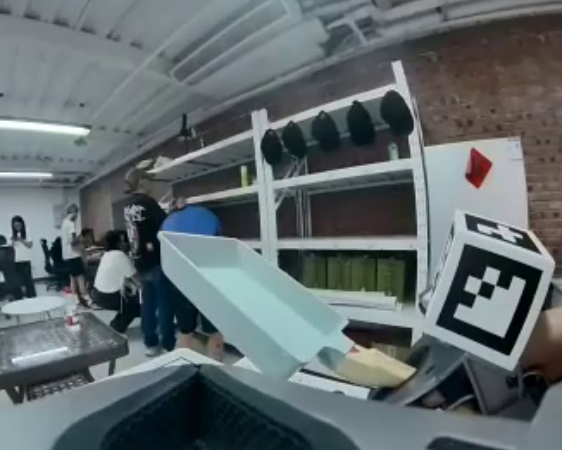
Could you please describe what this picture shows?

A wide-angle indoor view shows a pale, scoop-like tray and a patterned cube in the foreground, with white shelving, a brick wall and several people in the background.

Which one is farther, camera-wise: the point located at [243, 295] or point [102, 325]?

Point [102, 325].

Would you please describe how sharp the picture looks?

Slightly blurry and low-resolution.

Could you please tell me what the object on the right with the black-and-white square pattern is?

It is a white cube with black-and-white fiducial markers on its faces.

